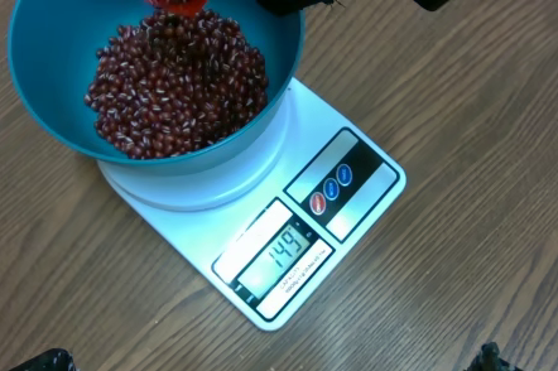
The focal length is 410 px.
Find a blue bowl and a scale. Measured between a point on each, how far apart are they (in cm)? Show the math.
Blue bowl: pixel (61, 29), depth ~ 25.7 cm
Scale: pixel (265, 218), depth ~ 28.2 cm
Difference across the image ~ 17.6 cm
Depth difference = 28.2 - 25.7 = 2.5 cm
Distance = sqrt(difference across the image**2 + depth difference**2) = sqrt(17.6**2 + 2.5**2) = 17.8 cm
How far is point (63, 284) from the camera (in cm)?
29.6
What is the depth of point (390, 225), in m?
0.301
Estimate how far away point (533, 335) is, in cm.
28.0
